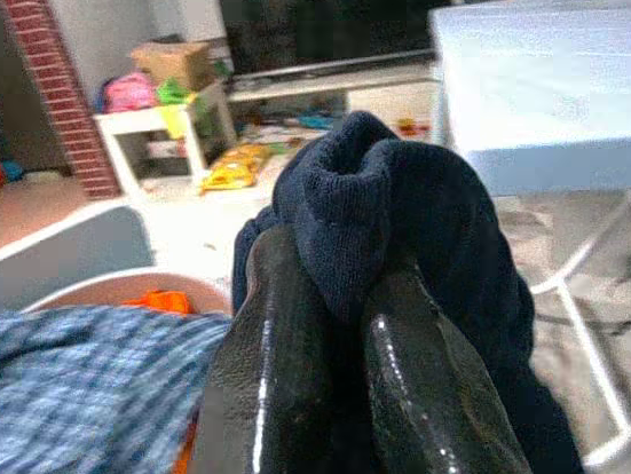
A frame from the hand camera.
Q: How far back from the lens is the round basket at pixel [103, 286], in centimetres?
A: approx. 51.2 centimetres
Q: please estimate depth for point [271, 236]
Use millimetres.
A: approx. 83 millimetres
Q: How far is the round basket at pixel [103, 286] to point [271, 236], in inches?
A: approx. 19.3 inches
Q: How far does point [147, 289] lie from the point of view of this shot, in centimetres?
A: approx. 52.7 centimetres
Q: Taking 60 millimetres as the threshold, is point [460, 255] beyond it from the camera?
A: yes
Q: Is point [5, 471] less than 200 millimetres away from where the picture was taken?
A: no
